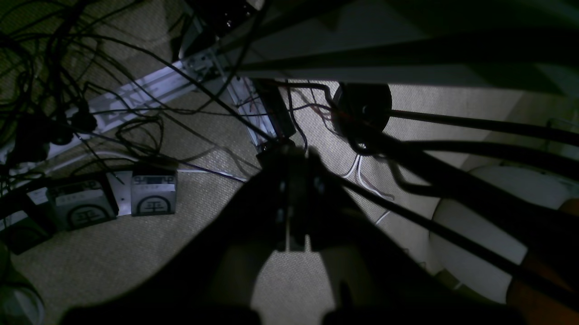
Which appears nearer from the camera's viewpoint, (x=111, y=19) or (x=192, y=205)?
(x=111, y=19)

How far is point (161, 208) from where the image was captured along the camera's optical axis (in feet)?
1.802

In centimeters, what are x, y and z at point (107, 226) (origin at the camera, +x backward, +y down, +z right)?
(-54.3, 13.7, -41.5)

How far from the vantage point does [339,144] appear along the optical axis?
29.34 inches

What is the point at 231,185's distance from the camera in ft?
2.070

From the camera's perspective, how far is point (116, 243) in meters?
0.562

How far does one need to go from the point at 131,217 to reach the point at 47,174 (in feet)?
0.565

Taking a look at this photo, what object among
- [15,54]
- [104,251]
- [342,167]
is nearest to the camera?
[15,54]

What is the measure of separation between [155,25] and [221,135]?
243 millimetres

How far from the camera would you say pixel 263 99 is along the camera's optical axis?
1.628 ft

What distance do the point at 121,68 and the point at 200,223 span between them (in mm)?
384

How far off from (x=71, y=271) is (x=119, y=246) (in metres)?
0.108

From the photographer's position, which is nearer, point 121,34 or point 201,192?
point 121,34

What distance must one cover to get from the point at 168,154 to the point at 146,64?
18.7 centimetres

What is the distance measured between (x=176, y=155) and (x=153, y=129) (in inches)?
2.81

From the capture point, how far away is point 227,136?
58.6 centimetres

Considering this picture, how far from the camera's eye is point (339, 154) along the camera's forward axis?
2.485 feet

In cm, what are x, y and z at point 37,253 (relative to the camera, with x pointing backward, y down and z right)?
(-50.4, 18.6, -53.9)

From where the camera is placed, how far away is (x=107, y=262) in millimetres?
567

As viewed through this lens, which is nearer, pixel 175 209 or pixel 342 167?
pixel 175 209

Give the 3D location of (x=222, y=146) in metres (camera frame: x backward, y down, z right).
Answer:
(-0.590, -0.044, -0.172)

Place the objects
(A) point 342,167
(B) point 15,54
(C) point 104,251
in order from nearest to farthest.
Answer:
(B) point 15,54, (C) point 104,251, (A) point 342,167

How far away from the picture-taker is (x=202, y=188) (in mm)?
602
